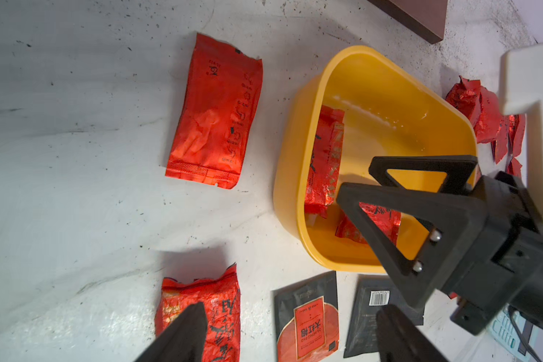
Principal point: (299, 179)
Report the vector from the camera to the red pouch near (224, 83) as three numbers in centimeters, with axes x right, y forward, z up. (-5.2, 18.3, 6.7)
